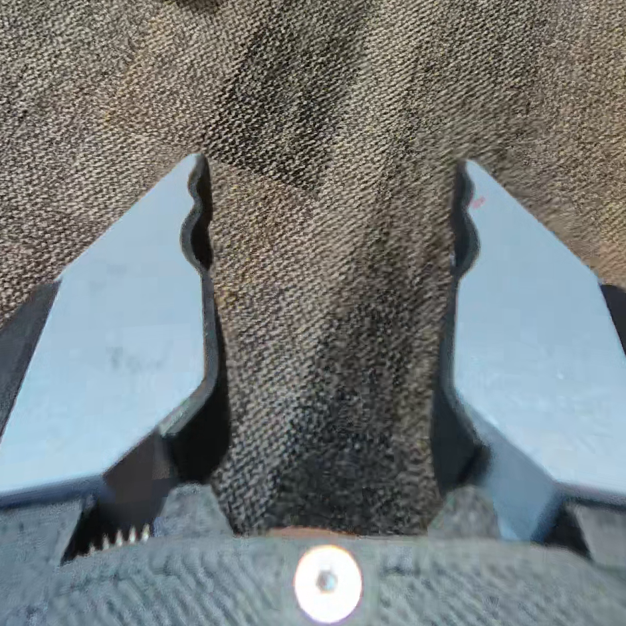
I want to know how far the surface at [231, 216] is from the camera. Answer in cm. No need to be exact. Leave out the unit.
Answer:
55
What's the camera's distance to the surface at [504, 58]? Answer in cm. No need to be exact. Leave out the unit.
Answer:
61
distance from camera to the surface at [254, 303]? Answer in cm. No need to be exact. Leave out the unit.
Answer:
54
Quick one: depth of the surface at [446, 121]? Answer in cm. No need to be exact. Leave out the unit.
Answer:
59
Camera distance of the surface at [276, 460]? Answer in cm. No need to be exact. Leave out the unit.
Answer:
53
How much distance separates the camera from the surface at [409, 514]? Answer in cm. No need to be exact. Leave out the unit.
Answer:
53
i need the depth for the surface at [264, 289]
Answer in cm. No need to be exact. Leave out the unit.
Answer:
55
